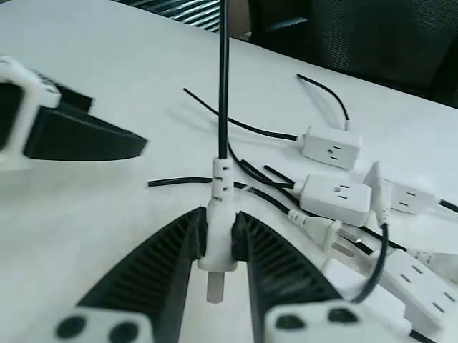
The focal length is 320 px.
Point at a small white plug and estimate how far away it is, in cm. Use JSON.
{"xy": [218, 261], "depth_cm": 12.8}
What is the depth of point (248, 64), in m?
0.461
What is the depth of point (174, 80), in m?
0.427
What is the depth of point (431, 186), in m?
0.252
